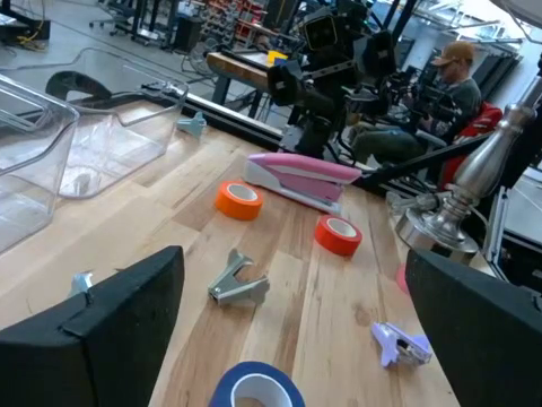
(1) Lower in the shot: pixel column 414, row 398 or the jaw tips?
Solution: pixel column 414, row 398
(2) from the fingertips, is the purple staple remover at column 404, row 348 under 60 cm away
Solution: yes
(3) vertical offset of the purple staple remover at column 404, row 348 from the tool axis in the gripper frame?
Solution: 18.3 cm down
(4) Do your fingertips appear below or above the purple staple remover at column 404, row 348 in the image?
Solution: above
